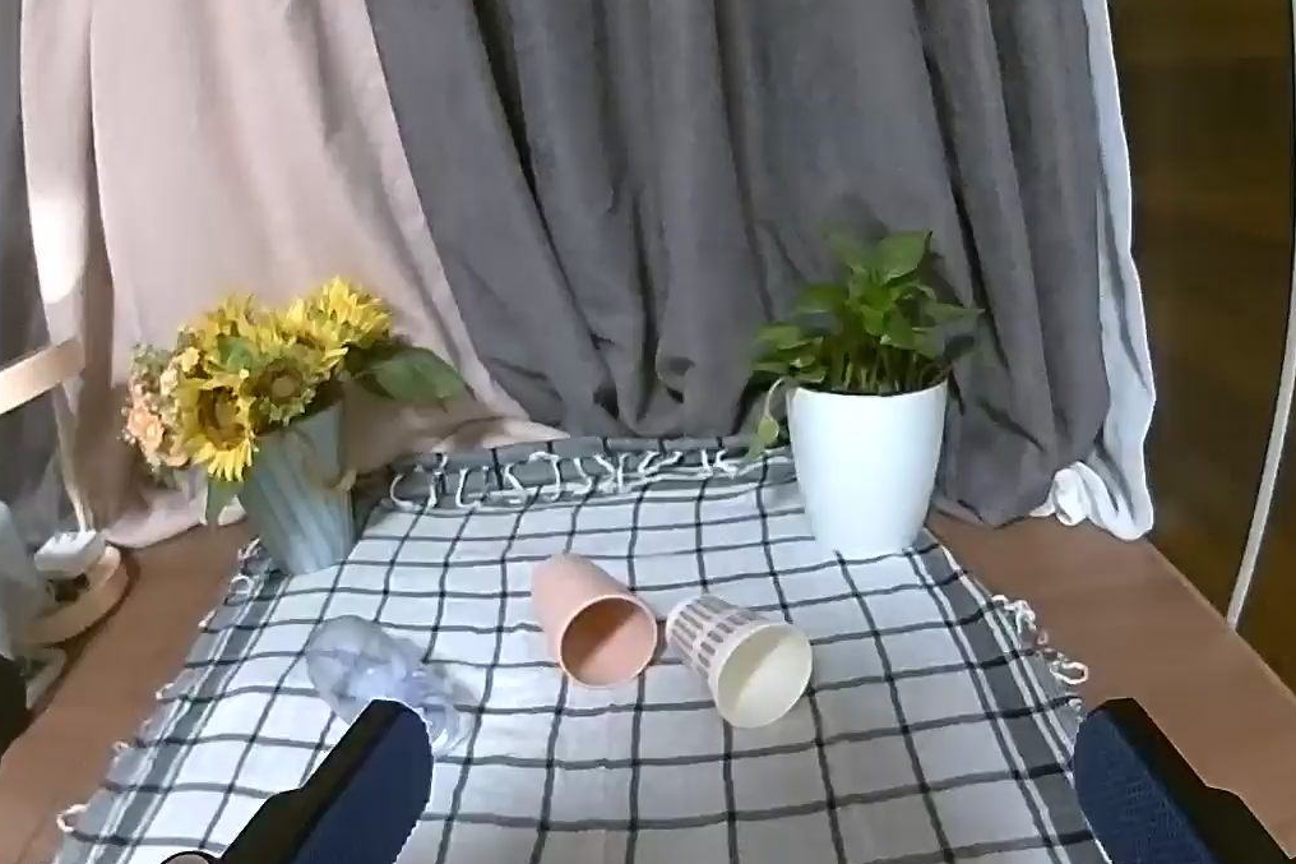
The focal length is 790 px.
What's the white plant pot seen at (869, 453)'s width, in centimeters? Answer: About 12.2cm.
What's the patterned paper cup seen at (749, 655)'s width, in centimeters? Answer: About 6.3cm.
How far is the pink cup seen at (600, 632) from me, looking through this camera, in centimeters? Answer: I'd estimate 57.1cm.
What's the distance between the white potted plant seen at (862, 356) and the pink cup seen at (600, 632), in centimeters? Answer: Best guess: 31.5cm.
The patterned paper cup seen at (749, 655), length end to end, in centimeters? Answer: 10.0cm.
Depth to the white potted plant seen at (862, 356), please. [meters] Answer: Looks like 0.663m.
